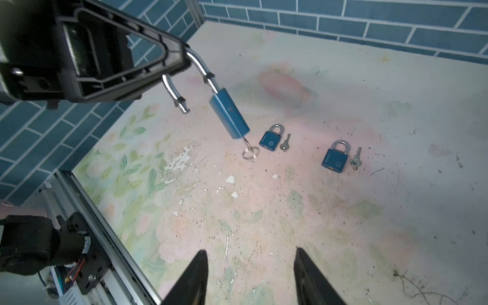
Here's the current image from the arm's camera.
Would the key located at (283, 146) survive a crop that discards everything to the left of the gripper?
Answer: Yes
Scanning the photo from its right edge to its left, does the centre come after or before the padlock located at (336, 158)?
Answer: After
Suppose the padlock were carried across to the other side of the gripper. Would the gripper then be to the left of it, as the camera sees it?
Answer: No
